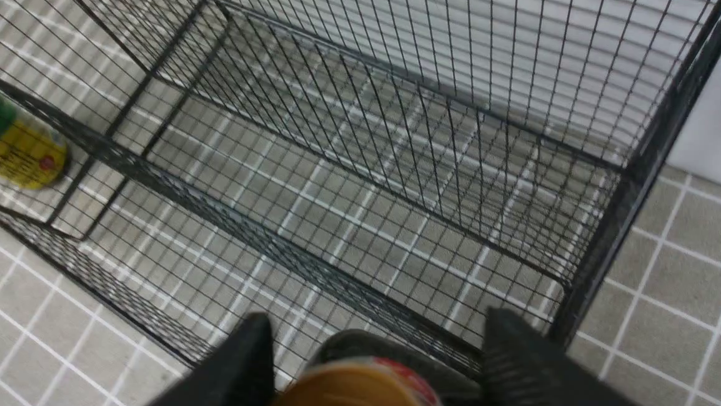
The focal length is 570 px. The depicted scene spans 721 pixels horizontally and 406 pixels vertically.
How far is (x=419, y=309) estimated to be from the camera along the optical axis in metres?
0.394

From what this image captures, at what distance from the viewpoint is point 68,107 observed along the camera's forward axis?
0.541m

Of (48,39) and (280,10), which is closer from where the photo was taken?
(280,10)

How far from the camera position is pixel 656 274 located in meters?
0.377

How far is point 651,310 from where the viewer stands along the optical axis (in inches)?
14.56

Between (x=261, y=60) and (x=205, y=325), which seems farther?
(x=261, y=60)

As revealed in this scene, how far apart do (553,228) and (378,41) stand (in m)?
0.198

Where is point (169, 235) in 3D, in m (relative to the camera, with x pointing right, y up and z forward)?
(-0.156, -0.027, 0.464)

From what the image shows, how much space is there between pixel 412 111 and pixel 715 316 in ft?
0.822

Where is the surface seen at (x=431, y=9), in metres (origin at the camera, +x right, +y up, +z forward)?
(0.047, 0.128, 0.376)

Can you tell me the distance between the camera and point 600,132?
0.401m

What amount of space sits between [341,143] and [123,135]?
20.7 centimetres

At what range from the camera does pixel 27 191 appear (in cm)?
51.6

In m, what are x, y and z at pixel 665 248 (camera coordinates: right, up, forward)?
(0.204, -0.030, 0.381)

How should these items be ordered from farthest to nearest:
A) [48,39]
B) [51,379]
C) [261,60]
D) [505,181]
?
[48,39], [261,60], [51,379], [505,181]

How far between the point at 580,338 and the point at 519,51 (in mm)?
192

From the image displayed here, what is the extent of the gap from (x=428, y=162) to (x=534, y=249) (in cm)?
10.1

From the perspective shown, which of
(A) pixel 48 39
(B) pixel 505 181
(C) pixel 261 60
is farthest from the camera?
(A) pixel 48 39

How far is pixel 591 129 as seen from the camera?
402 mm

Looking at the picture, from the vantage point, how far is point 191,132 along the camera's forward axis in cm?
49.5

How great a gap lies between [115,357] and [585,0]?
403 mm

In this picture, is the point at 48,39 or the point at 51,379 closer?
the point at 51,379

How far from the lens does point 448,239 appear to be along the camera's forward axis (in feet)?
1.333
